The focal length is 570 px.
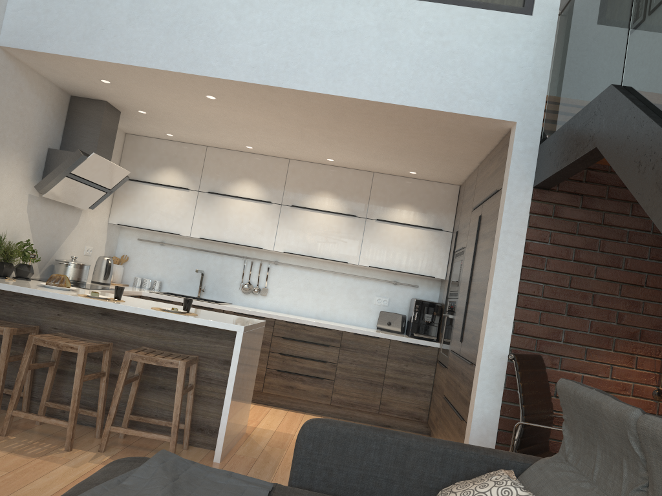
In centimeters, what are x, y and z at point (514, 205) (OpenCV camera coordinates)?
(114, -27, 356)

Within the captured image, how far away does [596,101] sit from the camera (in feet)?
8.84

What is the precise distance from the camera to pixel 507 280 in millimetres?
3523

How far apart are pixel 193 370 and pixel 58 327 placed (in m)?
1.01

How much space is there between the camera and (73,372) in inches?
152

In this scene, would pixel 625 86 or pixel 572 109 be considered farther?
pixel 572 109

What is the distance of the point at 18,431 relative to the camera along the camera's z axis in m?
3.49

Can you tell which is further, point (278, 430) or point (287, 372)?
point (287, 372)

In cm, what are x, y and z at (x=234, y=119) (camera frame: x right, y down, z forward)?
(-79, -105, 468)

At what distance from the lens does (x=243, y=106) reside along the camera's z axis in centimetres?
426

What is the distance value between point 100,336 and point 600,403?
3.18 m

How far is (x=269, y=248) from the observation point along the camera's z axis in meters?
5.72

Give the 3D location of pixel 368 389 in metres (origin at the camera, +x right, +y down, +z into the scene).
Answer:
(0.35, 1.31, 5.29)

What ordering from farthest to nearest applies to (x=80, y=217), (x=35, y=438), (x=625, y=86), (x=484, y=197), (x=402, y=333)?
(x=402, y=333) → (x=80, y=217) → (x=484, y=197) → (x=35, y=438) → (x=625, y=86)

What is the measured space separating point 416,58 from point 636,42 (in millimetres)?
1473

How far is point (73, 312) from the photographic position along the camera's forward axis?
3.88 meters

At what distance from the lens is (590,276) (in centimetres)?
350

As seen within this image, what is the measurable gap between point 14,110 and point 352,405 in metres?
3.67

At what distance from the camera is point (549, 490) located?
1909mm

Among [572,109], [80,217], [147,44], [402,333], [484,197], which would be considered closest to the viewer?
[572,109]

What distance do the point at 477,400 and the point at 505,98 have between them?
1.89 metres

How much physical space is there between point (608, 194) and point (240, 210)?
3.45 metres
